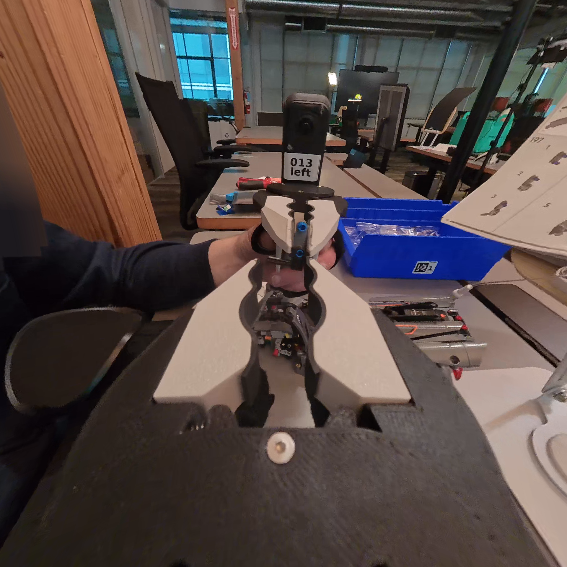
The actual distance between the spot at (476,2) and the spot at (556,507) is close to 716.9 cm.
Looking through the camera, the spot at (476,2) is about 415.5 cm away.
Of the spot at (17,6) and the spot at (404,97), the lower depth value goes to the spot at (17,6).
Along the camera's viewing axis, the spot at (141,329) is 34.2 cm out.
